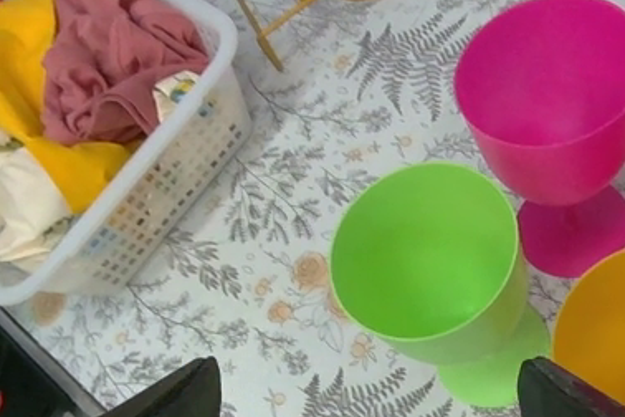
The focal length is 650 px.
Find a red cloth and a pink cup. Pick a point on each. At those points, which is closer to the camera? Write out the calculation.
Red cloth: pixel (123, 40), depth ≈ 48.5 cm
Pink cup: pixel (553, 73), depth ≈ 33.5 cm
Depths: 33.5 < 48.5
Closer: pink cup
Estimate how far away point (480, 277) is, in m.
0.356
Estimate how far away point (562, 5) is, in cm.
29.8
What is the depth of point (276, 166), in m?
0.537
